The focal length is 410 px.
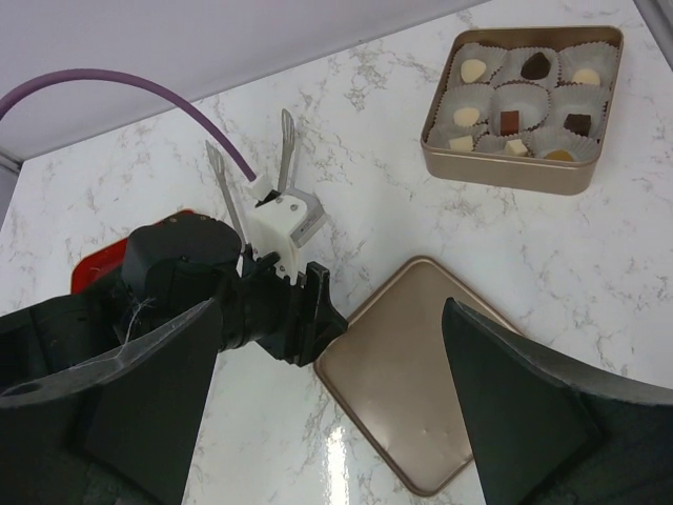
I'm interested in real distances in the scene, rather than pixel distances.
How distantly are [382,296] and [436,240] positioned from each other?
0.300 feet

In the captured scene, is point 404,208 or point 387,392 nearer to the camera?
point 387,392

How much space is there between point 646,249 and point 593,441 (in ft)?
1.41

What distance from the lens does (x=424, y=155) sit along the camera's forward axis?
1.607 ft

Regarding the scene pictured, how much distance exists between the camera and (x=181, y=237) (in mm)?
266

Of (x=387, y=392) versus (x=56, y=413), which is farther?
(x=387, y=392)

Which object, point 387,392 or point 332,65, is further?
point 332,65

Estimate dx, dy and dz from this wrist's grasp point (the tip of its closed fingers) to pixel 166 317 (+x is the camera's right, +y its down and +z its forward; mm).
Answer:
(-110, 22, 124)

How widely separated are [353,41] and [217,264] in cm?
54.4

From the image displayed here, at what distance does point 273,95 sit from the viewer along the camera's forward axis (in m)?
0.68

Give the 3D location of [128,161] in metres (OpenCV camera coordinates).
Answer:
(-0.373, -0.166, 0.739)

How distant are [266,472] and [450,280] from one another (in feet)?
0.95

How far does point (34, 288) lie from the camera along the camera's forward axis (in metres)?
0.69

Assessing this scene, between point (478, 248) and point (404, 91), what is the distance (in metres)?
0.27

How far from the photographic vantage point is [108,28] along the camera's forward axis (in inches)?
24.88

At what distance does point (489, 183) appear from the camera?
481mm

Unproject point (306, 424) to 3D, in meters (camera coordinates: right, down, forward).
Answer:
(-0.031, 0.188, 0.449)

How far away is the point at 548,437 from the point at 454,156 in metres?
0.42

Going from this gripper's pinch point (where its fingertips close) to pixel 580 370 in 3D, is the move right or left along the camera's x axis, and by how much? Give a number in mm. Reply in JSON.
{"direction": "right", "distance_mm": 53}

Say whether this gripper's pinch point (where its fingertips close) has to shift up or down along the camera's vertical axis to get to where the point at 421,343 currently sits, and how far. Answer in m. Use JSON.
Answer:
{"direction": "down", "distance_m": 0.076}

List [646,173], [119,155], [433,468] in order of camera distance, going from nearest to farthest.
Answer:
[433,468], [646,173], [119,155]

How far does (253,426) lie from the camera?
0.47 metres

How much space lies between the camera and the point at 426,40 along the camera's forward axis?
23.95 inches

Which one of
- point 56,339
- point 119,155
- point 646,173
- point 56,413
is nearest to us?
point 56,413

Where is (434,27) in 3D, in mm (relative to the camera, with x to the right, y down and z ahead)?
(151, -339, 613)

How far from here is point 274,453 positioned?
0.45 m

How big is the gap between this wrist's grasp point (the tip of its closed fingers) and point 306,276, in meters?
0.21
